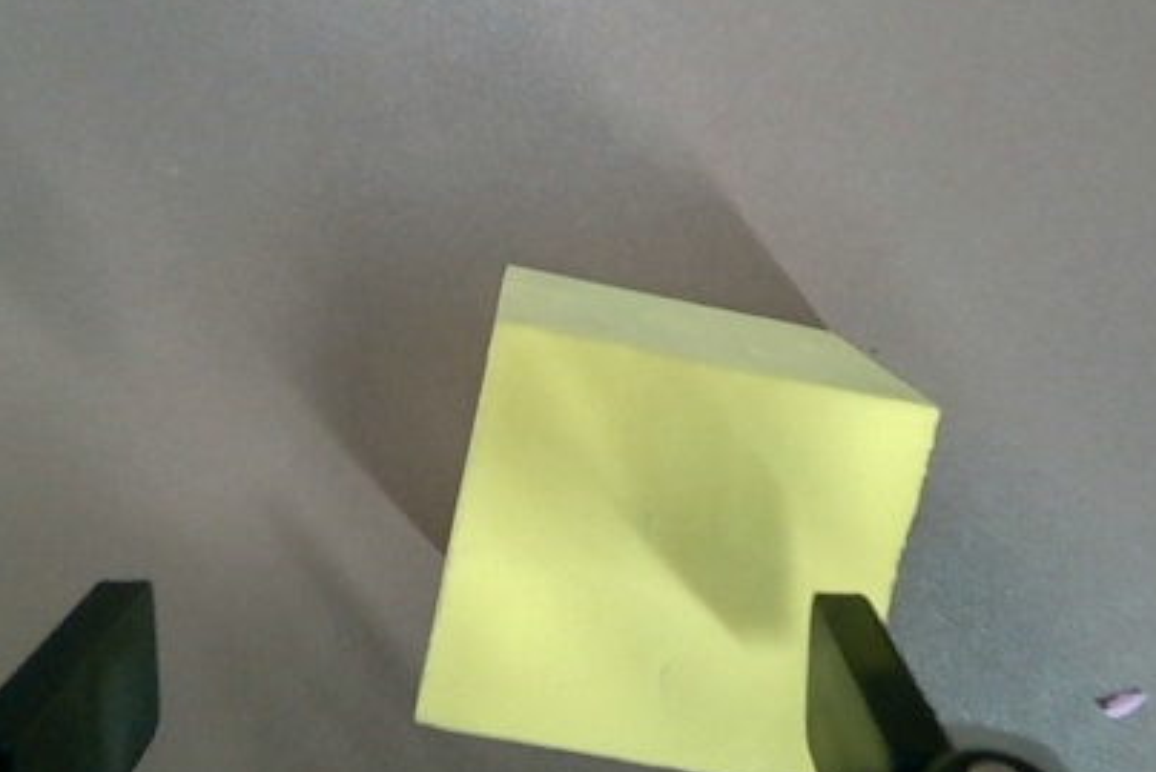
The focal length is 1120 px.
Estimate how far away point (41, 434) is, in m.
0.215
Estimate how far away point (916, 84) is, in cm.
21.0
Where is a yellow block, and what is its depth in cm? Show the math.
Position in the image: (689, 472)
Edge pixels: (459, 493), (894, 583)
Apparent span = √((894 - 459)² + (583 - 493)²) = 444 px
Real span ≈ 6.3 cm
Distance from the camera = focal length × real span / apparent span = 1120 × 6.3 / 444 = 15.9 cm
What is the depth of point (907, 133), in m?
0.210
